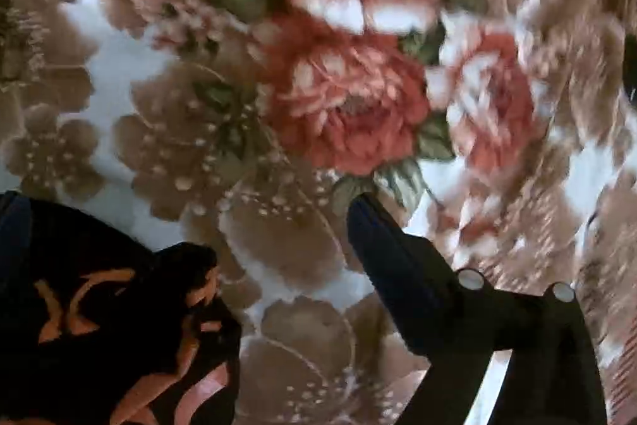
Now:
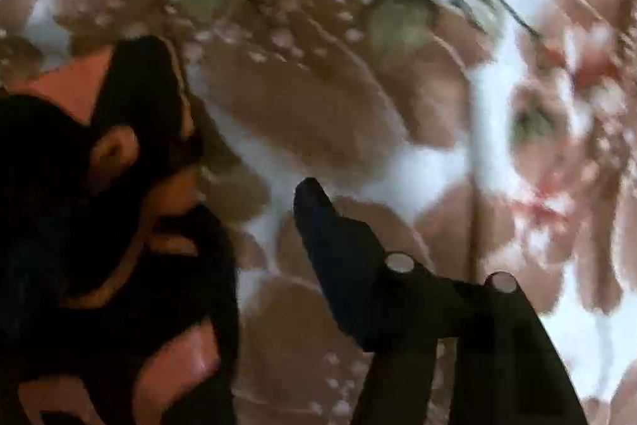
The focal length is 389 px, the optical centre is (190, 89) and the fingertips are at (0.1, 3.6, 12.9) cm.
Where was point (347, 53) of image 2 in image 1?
[317, 212]
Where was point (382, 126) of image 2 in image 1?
[333, 261]
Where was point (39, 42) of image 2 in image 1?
[103, 172]
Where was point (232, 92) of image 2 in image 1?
[244, 233]
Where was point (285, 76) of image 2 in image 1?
[278, 226]
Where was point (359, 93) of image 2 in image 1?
[321, 240]
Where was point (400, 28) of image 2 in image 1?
[353, 200]
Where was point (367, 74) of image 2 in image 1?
[327, 227]
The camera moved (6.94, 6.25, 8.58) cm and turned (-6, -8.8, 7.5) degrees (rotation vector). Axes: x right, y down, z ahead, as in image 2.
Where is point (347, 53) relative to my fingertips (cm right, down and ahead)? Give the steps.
In image 1: (317, 212)
Lens distortion: too large to triangulate
Estimated depth ≈ 15.8 cm
Right of the camera ≈ 6.8 cm
Down from the camera ≈ -1.6 cm
Offset = (right, down, depth) − fingertips = (6.8, -1.6, 15.8) − (0.1, 3.6, 12.9) = (6.7, -5.2, 2.9) cm
Between the fingers? no
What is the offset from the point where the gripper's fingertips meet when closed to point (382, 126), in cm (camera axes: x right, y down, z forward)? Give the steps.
In image 1: (333, 261)
Lens distortion: too large to triangulate
Estimated depth ≈ 14.7 cm
Right of the camera ≈ 8.0 cm
Down from the camera ≈ 1.5 cm
Offset = (right, down, depth) − fingertips = (8.0, 1.5, 14.7) − (0.1, 3.6, 12.9) = (7.9, -2.1, 1.8) cm
Between the fingers? no
